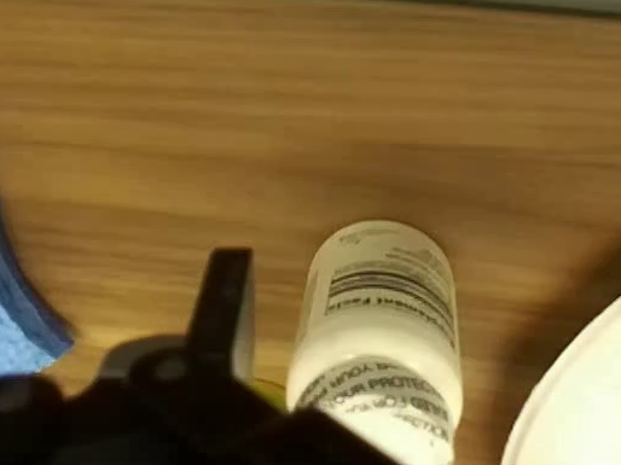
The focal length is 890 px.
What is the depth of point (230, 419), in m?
0.102
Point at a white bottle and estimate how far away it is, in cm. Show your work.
Position in the image: (384, 298)
Opposite edges: (296, 336), (460, 359)
Size in the image = √((460 - 296)² + (359 - 336)²) = 166 px
Real size ≈ 4.1 cm
Distance = focal length × real size / size in the image = 890 × 4.1 / 166 = 22.0 cm
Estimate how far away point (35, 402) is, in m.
0.106
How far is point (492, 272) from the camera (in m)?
0.280
